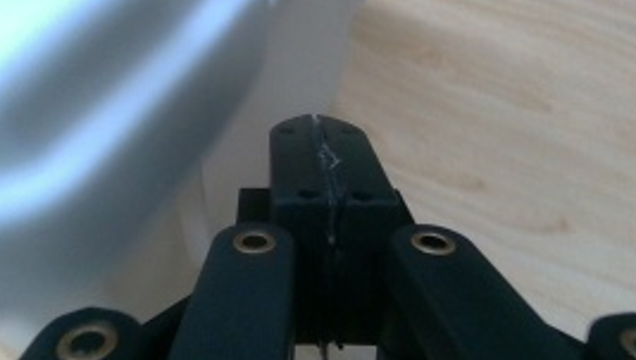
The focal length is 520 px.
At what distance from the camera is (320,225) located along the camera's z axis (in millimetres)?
79

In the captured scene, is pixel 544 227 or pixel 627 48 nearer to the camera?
pixel 544 227

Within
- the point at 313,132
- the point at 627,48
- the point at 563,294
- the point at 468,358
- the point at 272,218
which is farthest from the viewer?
the point at 627,48

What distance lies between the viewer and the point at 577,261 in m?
0.204

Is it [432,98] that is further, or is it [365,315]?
[432,98]

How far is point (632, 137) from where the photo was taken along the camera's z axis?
9.44 inches

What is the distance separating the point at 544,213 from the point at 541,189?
0.038ft

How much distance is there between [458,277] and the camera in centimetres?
6.8

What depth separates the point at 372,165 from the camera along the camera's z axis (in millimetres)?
90

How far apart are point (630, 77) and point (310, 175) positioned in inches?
9.27

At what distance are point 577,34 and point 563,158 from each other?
0.285 ft

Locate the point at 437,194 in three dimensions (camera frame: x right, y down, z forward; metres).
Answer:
(0.047, 0.005, 0.214)

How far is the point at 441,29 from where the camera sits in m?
0.272

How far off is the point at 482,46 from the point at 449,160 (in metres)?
0.078

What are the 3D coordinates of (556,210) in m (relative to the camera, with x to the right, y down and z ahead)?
(0.092, 0.012, 0.215)

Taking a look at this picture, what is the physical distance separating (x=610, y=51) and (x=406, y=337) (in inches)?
9.91

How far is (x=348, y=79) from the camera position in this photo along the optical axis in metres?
0.246

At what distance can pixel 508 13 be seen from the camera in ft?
0.928

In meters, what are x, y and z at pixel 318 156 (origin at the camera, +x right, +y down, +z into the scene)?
(0.000, -0.004, 0.093)

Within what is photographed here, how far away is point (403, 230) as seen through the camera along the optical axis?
78 millimetres

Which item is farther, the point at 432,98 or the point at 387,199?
the point at 432,98

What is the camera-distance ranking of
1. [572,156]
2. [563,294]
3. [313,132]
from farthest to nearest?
1. [572,156]
2. [563,294]
3. [313,132]

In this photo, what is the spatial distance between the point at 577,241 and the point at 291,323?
0.585 ft
